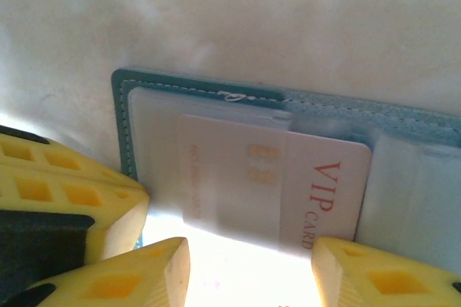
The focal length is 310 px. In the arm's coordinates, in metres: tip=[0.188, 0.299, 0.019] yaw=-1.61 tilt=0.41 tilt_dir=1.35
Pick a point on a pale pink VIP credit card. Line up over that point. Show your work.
Pale pink VIP credit card: pixel (280, 188)
Going straight down, the gripper lands at: (259, 241)
Offset right in the image ≈ 0.006 m
Offset up in the image ≈ 0.020 m
Image right, in the arm's axes = (cos(yaw), sin(yaw)) = (cos(-1.61), sin(-1.61)) = (-0.039, -0.999)
Image up, in the arm's axes = (-sin(yaw), cos(yaw)) = (0.999, -0.039)
Move = offset right × image right + offset up × image up = 0.006 × (-0.039, -0.999) + 0.020 × (0.999, -0.039) = (0.020, -0.007) m
New position = tip + move = (0.188, 0.299) + (0.020, -0.007) = (0.208, 0.292) m
Distance to move = √(0.020² + (-0.007)²) = 0.021 m
Already lined up (within 0.02 m)? 0.021 ≥ 0.02, so no
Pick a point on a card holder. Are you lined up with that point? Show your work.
Card holder: pixel (430, 189)
Going straight down, the gripper lands at: (259, 241)
Offset right in the image ≈ 0.043 m
Offset up in the image ≈ 0.028 m
Image right, in the arm's axes = (cos(yaw), sin(yaw)) = (cos(-1.61), sin(-1.61)) = (-0.039, -0.999)
Image up, in the arm's axes = (-sin(yaw), cos(yaw)) = (0.999, -0.039)
Move = offset right × image right + offset up × image up = 0.043 × (-0.039, -0.999) + 0.028 × (0.999, -0.039) = (0.026, -0.044) m
New position = tip + move = (0.188, 0.299) + (0.026, -0.044) = (0.214, 0.255) m
Distance to move = √(0.026² + (-0.044)²) = 0.051 m
Lined up (within 0.02 m)? 0.051 ≥ 0.02, so no
